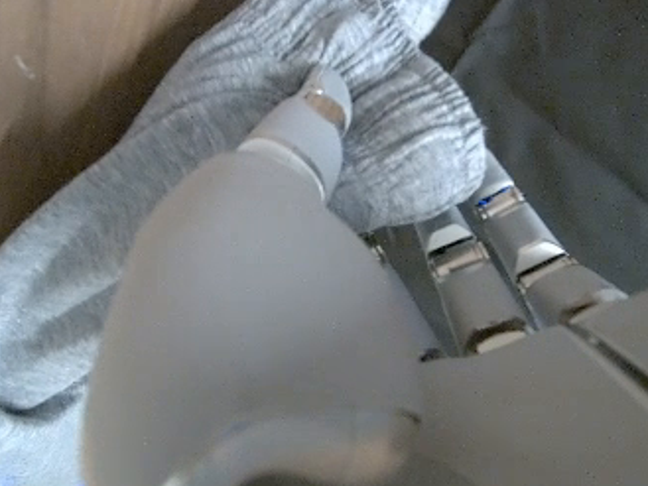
* **the gathered waistband near 383,73 → the surface at 54,79 length:** 0.090 m.
* **the surface at 138,189 depth value:** 0.124 m.
* **the surface at 4,38 → the surface at 138,189 length:** 0.044 m.
* **camera range to the gathered waistband near 383,73:** 0.131 m.
